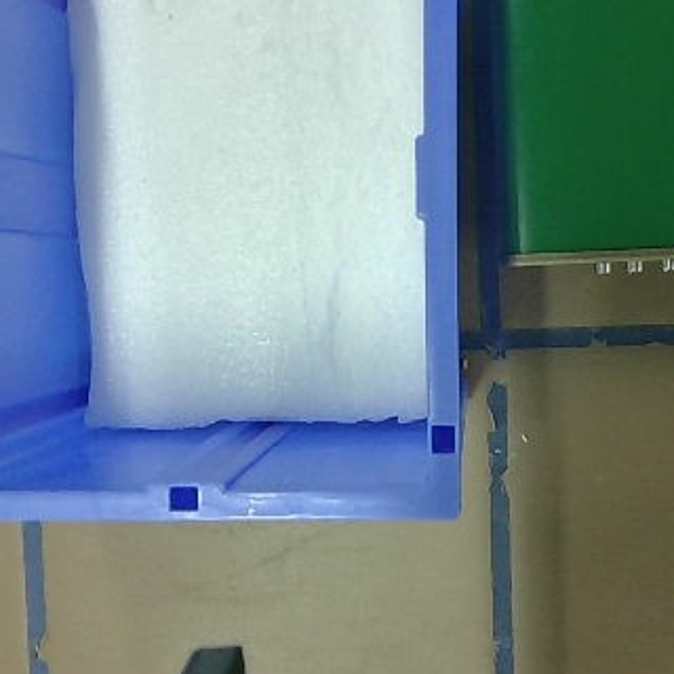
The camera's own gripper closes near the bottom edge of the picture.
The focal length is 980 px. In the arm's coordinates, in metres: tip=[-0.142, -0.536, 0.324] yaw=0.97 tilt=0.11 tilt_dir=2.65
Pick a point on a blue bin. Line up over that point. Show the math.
Blue bin: at (3, 443)
Spot straight below the gripper: (499, 423)
Gap right in the image ~ -0.204 m
Gap up in the image ~ 0.007 m, after correcting for the viewing angle (in raw pixels, the point is below the landing spot)
Image right, in the arm's axes = (cos(yaw), sin(yaw)) = (cos(0.97), sin(0.97)) = (0.565, 0.825)
Image up, in the arm's axes = (-sin(yaw), cos(yaw)) = (-0.825, 0.565)
Move = gap right * image right + gap up * image up = -0.204 * (0.565, 0.825) + 0.007 * (-0.825, 0.565) = (-0.121, -0.164) m
Goal = tip + move = (-0.142, -0.536) + (-0.121, -0.164) = (-0.263, -0.700) m
Length of the move = sqrt((-0.121)**2 + (-0.164)**2) = 0.204 m
Lined up before the move (within 0.02 m)? 0.204 >= 0.02, so no
